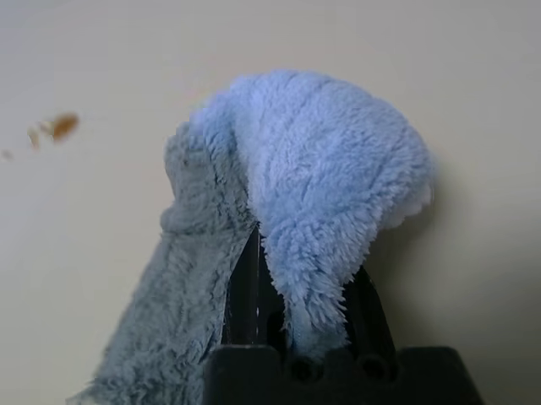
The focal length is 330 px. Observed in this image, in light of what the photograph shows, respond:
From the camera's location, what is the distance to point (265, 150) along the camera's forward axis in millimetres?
97

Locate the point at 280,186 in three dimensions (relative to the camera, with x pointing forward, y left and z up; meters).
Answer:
(0.089, -0.004, 0.004)

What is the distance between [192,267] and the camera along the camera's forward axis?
0.427ft

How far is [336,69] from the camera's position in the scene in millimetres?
174

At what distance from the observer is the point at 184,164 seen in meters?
0.125

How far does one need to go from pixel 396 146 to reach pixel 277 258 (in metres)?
0.044

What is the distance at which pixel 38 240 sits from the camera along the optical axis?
7.68 inches

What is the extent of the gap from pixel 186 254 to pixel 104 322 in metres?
0.057

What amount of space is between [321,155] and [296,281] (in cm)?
3.3

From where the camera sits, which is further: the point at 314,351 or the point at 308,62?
the point at 308,62

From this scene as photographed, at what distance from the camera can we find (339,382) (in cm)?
5.7

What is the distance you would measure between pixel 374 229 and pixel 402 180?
1.5 centimetres

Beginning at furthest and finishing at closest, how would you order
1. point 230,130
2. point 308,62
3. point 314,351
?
point 308,62, point 230,130, point 314,351

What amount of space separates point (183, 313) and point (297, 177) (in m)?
0.072

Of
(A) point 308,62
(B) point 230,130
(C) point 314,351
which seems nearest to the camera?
(C) point 314,351

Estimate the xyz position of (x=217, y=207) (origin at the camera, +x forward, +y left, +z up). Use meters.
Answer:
(0.125, 0.018, -0.002)

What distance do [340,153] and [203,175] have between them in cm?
5.6

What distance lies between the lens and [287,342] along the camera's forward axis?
0.075 m

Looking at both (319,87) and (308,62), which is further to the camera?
(308,62)

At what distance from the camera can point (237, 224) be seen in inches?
4.88

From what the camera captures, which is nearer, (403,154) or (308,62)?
(403,154)

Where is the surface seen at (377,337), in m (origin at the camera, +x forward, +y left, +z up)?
(0.073, -0.025, -0.030)

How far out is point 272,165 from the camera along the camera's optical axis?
9.3 cm
